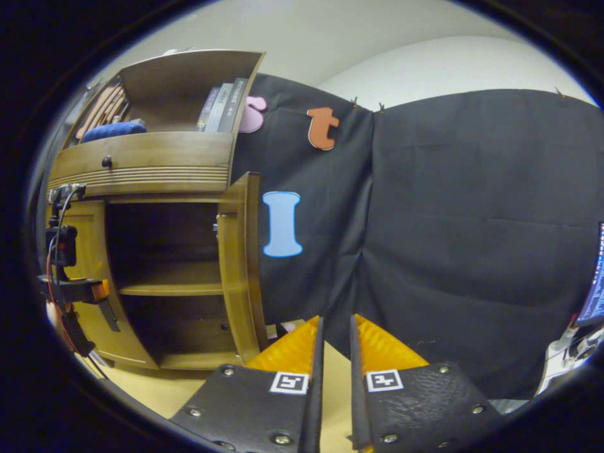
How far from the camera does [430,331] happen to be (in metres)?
0.627

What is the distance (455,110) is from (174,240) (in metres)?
1.288

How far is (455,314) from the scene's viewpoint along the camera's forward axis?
21.55 inches

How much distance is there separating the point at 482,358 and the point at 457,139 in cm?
103.8

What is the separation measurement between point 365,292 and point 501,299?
728 mm

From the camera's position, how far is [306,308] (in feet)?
3.178

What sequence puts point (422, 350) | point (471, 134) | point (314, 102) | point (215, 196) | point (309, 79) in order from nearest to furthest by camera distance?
point (215, 196)
point (471, 134)
point (422, 350)
point (314, 102)
point (309, 79)

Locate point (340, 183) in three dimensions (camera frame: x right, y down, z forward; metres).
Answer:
(0.190, -0.248, 0.996)

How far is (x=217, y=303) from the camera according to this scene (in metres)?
0.733

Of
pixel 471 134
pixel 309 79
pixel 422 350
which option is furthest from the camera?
pixel 309 79

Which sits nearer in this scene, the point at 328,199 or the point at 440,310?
the point at 440,310

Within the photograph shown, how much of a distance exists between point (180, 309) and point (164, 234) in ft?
1.136

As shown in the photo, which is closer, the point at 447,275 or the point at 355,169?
the point at 447,275

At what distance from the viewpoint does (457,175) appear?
61.6 centimetres

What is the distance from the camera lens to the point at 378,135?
40.15 inches

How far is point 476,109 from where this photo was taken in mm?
498

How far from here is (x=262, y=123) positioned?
2.748ft

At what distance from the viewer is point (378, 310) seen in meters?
0.948

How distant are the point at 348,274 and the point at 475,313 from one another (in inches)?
26.79

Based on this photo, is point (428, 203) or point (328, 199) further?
point (328, 199)

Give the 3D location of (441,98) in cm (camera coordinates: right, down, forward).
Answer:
(64.9, -74.8, 64.9)

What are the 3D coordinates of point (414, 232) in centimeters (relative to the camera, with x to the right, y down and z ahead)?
(47.5, 2.7, 77.7)

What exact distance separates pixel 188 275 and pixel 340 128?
3.454ft
